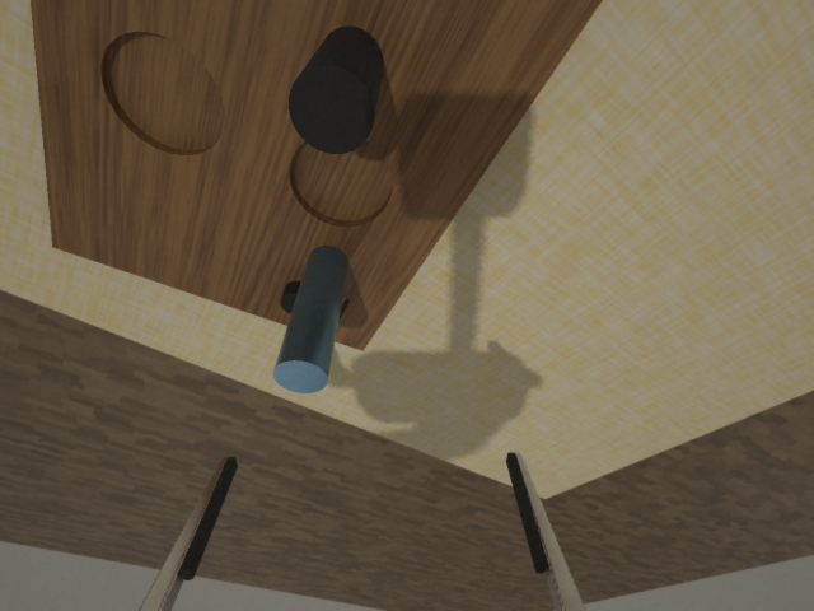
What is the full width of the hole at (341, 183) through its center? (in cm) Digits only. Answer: 4.0
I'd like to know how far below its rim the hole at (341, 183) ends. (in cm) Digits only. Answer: 0.5
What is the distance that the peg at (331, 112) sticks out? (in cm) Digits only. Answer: 4.5
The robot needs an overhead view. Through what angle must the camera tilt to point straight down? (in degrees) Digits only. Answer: 43
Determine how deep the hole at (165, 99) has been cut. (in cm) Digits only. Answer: 0.4
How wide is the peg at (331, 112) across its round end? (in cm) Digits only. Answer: 2.1
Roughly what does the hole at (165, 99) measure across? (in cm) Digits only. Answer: 4.0
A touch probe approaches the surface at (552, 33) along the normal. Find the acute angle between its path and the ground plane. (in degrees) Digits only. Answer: 90
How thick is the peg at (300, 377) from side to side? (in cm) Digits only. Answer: 1.9
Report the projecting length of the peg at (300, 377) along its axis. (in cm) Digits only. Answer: 6.5
